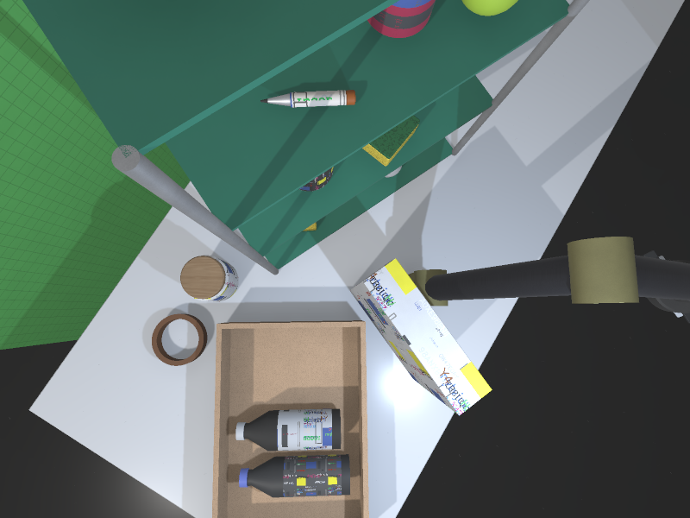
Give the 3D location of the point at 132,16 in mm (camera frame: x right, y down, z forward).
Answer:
(-106, -121, 207)

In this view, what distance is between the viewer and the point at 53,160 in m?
0.748

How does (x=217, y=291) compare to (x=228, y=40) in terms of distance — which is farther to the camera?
(x=217, y=291)

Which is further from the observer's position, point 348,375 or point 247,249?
point 348,375

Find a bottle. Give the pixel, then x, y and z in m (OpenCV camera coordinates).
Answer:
[293,430], at (-0.088, 0.294, 0.713)

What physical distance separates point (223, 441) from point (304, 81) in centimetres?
61.3

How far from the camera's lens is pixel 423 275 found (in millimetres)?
679

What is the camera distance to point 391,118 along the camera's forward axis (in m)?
0.423

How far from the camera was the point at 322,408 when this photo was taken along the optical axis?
783 millimetres

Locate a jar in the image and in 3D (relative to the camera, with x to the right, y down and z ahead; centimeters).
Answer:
(209, 279), at (-22.7, 3.4, 69.4)

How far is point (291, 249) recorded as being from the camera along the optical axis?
81.3 centimetres

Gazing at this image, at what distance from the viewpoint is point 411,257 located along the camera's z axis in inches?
32.64

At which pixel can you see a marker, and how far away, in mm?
(315, 98), 408 mm

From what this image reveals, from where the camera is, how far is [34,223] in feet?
2.605

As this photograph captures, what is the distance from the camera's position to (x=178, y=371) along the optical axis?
2.562ft

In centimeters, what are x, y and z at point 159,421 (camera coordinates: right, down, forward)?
(-34.3, 30.1, 76.9)

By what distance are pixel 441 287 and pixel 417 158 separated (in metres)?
0.330

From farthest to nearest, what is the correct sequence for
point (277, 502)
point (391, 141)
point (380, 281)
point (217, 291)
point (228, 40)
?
point (277, 502)
point (217, 291)
point (391, 141)
point (380, 281)
point (228, 40)

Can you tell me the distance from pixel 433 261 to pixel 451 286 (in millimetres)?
231

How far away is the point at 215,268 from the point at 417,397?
1.469 feet
